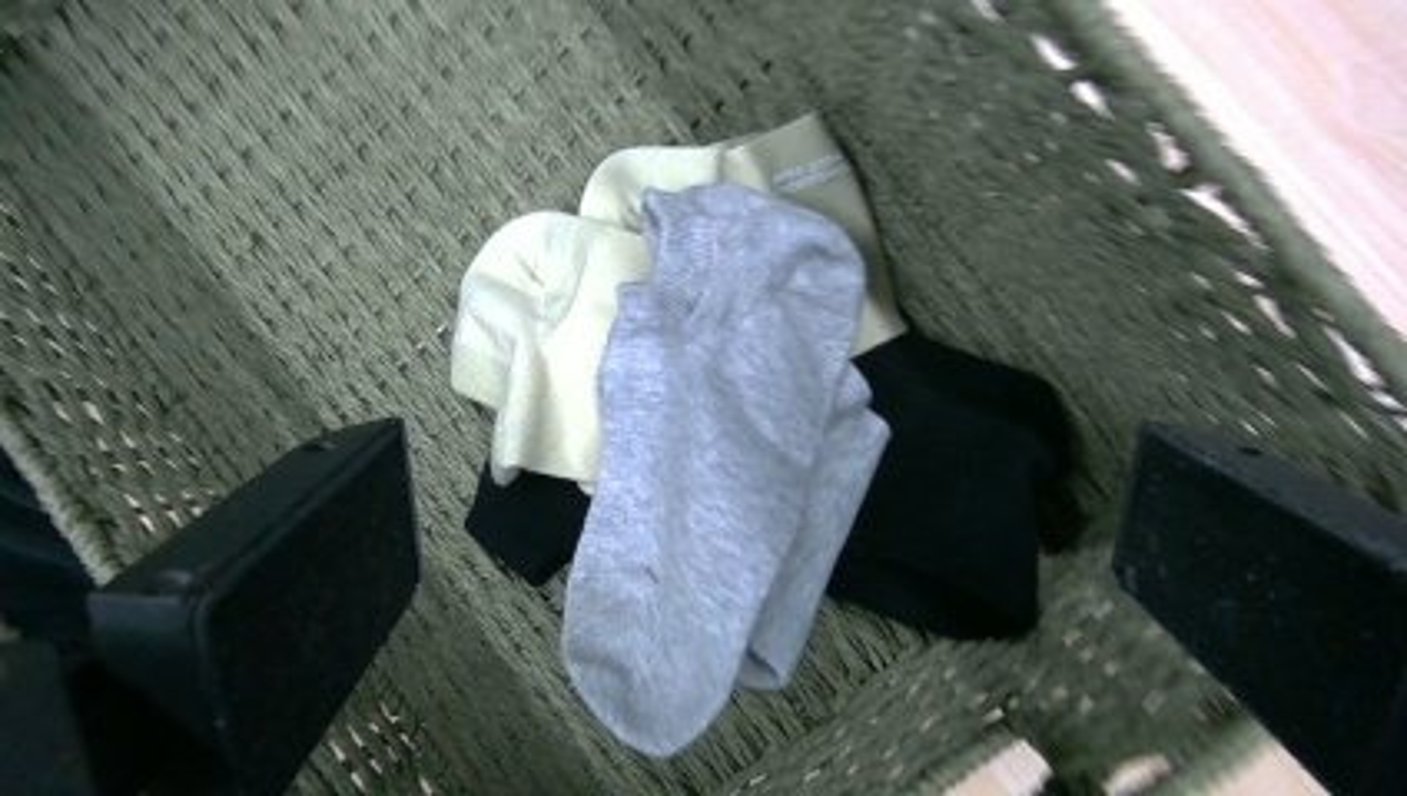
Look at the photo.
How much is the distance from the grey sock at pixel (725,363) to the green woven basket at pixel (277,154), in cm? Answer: The distance is about 19.6 centimetres.
